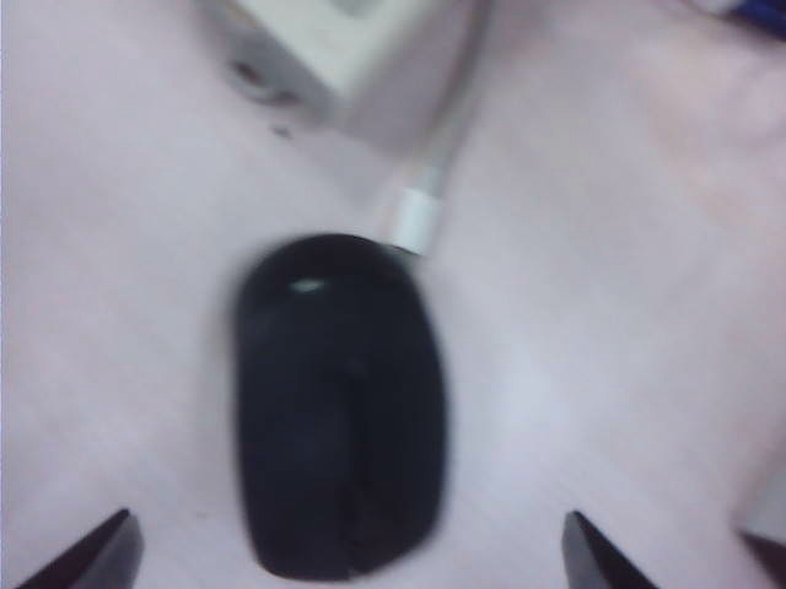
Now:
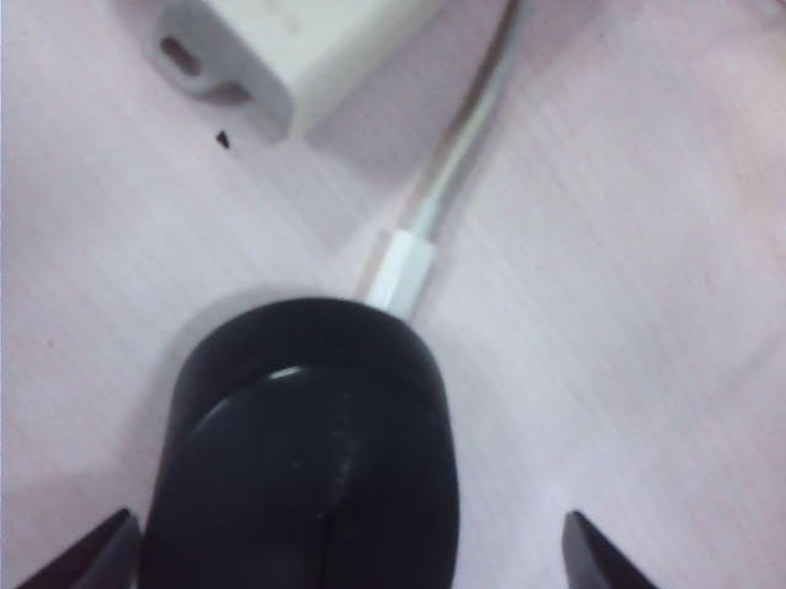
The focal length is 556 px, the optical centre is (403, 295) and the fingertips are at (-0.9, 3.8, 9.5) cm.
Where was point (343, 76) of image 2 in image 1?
[365, 80]
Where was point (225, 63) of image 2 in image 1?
[282, 78]
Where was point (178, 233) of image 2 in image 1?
[249, 198]
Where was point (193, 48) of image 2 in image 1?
[259, 68]
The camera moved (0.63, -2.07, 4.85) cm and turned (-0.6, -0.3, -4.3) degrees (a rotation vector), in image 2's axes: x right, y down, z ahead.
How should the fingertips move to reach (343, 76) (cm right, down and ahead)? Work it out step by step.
Match in image 1: (365, 80)
Lens distortion: small
Without the rotation = (365, 80) rotated by (0.6, 0.3, 4.3) degrees = (384, 71)
Parallax in x = 384 - 343 = 41 px
Pixels from centre = 384 - 403 = -19 px
Depth = (focal length * move right - pixels from centre * move ahead) / parallax = (556 * 0.63 - (-19) * 4.85) / 41 = (350.28 - (-92.15)) / 41 = 442.43 / 41 = 10.8 cm
Right of the camera = (x - centre x) * depth / focal length = (343 - 403) * 10.8 / 556 = -1.2 cm
Down from the camera = (y - centre y) * depth / focal length = (76 - 295) * 10.8 / 556 = -4.3 cm
Offset = (right, down, depth) - fingertips = (-1.2, -4.3, 10.8) - (-0.9, 3.8, 9.5) = (-0.3, -8.1, 1.3) cm
Between the fingers? no
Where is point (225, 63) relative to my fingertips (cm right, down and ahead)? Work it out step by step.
Match in image 1: (282, 78)
Lens distortion: small
Without the rotation = (282, 78) rotated by (0.6, 0.3, 4.3) degrees = (301, 63)
Parallax in x = 301 - 225 = 76 px
Pixels from centre = 301 - 403 = -102 px
Depth = (focal length * move right - pixels from centre * move ahead) / parallax = (556 * 0.63 - (-102) * 4.85) / 76 = (350.28 - (-494.7)) / 76 = 844.98 / 76 = 11.1 cm
Right of the camera = (x - centre x) * depth / focal length = (225 - 403) * 11.1 / 556 = -3.6 cm
Down from the camera = (y - centre y) * depth / focal length = (63 - 295) * 11.1 / 556 = -4.6 cm
Offset = (right, down, depth) - fingertips = (-3.6, -4.6, 11.1) - (-0.9, 3.8, 9.5) = (-2.7, -8.4, 1.6) cm
Between the fingers? no
